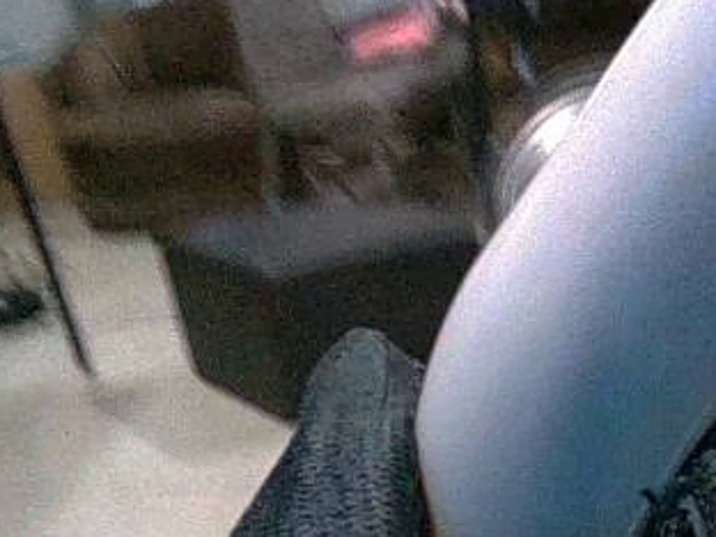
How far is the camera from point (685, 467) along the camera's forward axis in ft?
0.222

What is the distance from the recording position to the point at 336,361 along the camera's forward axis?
9.3cm

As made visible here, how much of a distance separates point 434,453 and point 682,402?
0.065ft

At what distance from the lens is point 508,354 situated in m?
0.070

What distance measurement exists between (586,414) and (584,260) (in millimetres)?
11

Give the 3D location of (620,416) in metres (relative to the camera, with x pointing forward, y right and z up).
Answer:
(0.066, 0.019, -0.011)

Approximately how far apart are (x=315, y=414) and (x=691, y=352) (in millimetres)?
33

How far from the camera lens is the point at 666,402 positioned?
6.6cm

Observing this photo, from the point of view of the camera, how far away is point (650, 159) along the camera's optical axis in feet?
0.216

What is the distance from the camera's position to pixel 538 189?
0.074 metres

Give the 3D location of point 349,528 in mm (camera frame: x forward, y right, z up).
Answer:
(64, -1, -18)

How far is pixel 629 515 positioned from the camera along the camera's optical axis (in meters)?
0.068

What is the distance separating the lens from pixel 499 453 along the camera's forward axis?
0.069m

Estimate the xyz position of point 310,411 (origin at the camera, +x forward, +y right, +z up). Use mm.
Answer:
(82, -4, -13)

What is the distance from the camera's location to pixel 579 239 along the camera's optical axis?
6.8 cm

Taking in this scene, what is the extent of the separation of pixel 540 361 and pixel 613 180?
0.014m

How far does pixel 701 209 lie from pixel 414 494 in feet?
0.099
